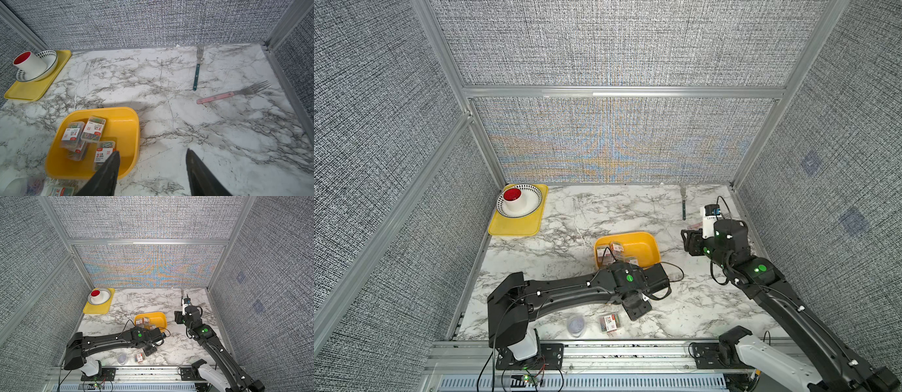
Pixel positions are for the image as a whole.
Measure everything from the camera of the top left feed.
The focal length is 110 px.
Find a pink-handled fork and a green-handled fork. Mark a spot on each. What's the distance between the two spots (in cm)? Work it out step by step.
Pink-handled fork: pixel (219, 97), depth ≈ 36.2 cm
Green-handled fork: pixel (197, 74), depth ≈ 41.6 cm
Offset in the image plane ≈ 9.5 cm
Depth offset = 41.6 − 36.2 = 5.4 cm
Distance = √(offset in the image plane² + depth offset²) = √(9.5² + 5.4²) = 10.9 cm
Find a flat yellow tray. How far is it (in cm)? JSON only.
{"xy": [33, 90], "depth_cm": 52.6}
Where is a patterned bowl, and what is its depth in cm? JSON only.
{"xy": [49, 59], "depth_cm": 60.9}
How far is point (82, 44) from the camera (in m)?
0.63
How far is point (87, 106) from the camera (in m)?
0.43
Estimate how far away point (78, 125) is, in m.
0.34
